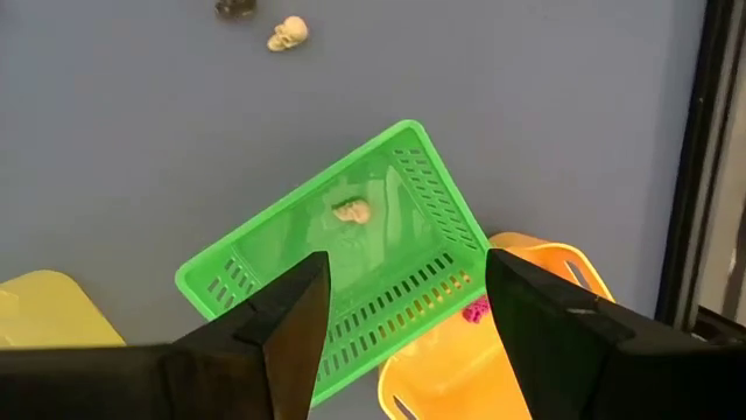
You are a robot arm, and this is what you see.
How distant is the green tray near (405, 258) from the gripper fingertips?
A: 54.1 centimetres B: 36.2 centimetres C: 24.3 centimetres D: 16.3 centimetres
D: 16.3 centimetres
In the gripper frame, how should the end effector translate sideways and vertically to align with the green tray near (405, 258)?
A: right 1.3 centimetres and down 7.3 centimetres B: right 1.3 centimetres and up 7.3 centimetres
A: right 1.3 centimetres and down 7.3 centimetres
